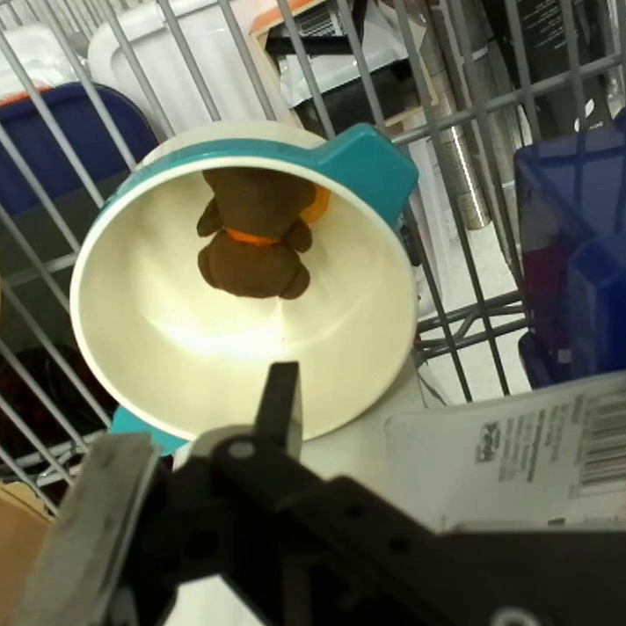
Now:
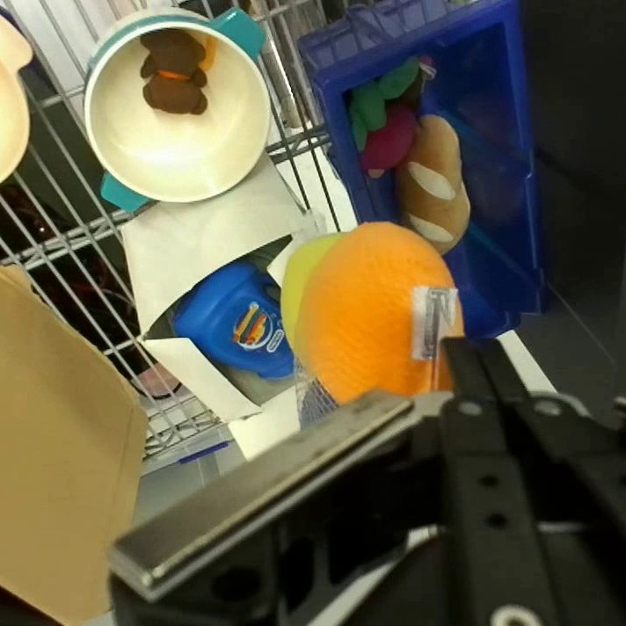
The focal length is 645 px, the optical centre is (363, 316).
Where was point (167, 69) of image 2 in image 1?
[239, 228]
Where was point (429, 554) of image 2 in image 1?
on the gripper
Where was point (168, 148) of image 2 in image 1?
[236, 348]
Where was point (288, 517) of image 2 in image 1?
on the gripper
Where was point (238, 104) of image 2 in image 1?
[365, 278]
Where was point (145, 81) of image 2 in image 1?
[203, 241]
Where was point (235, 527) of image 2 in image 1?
on the gripper
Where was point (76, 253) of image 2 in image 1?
hidden
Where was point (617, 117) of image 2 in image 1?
out of view
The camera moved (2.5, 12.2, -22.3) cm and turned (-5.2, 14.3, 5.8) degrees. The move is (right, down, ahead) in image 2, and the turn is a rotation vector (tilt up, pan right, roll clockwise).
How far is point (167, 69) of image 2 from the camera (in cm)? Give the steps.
In image 1: (239, 228)
Lens distortion: small
Corrected for the turn = (239, 228) rotated by (5.2, -14.3, -5.8) degrees = (43, 180)
Parallax in x = 43 - 167 = -124 px
Pixels from centre = 43 - 363 = -320 px
Depth = (focal length * move right - pixels from centre * move ahead) / parallax = (645 * 2.5 - (-320) * (-22.3)) / (-124) = (1612.5 - 7136) / (-124) = -5523.5 / (-124) = 44.5 cm
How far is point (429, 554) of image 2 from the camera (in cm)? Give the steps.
In image 1: it moves with the camera, so can't triangulate
Estimated depth ~ 9.1 cm
